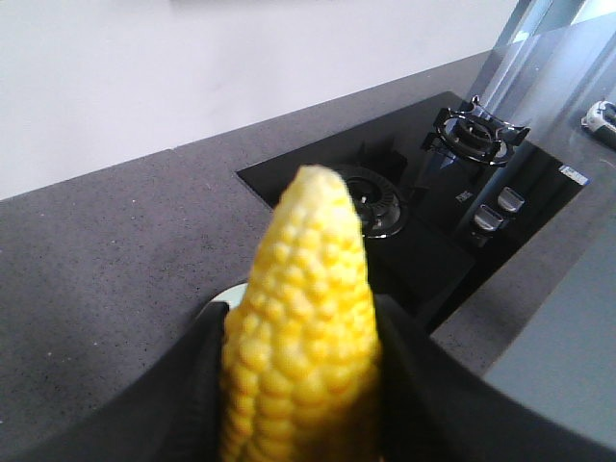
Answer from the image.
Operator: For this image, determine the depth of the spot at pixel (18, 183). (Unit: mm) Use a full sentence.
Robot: Measured from the camera, the spot at pixel (18, 183) is 666 mm away.
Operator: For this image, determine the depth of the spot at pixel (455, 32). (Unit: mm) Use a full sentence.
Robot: Measured from the camera, the spot at pixel (455, 32) is 1340 mm away.
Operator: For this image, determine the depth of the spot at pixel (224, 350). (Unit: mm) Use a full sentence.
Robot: Measured from the camera, the spot at pixel (224, 350) is 98 mm away.
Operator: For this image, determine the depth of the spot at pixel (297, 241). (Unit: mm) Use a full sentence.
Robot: Measured from the camera, the spot at pixel (297, 241) is 92 mm away.
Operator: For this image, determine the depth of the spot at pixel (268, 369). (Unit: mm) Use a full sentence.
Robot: Measured from the camera, the spot at pixel (268, 369) is 89 mm away.
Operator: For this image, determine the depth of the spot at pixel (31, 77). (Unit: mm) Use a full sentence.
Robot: Measured from the camera, the spot at pixel (31, 77) is 586 mm away.
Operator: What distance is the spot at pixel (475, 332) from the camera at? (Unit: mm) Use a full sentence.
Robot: The spot at pixel (475, 332) lies at roughly 695 mm from the camera.
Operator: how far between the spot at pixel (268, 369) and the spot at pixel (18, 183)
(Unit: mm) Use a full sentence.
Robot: The 3D distance between the spot at pixel (268, 369) and the spot at pixel (18, 183) comes to 692 mm.
